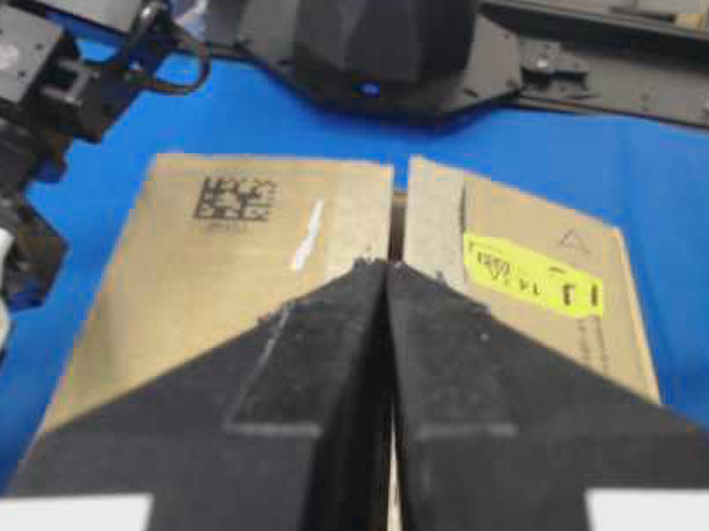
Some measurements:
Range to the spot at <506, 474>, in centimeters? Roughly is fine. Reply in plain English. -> In camera coordinates, the spot at <506, 474> has a depth of 7 cm.
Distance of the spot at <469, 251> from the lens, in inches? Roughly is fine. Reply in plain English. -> The spot at <469, 251> sits 17 in from the camera.
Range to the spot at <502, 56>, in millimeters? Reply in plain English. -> In camera coordinates, the spot at <502, 56> has a depth of 847 mm.
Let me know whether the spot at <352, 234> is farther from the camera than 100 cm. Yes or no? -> no
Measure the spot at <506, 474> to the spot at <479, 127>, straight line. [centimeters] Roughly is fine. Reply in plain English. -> A string stretched from the spot at <506, 474> to the spot at <479, 127> would measure 72 cm.
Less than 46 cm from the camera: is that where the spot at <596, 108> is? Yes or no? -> no
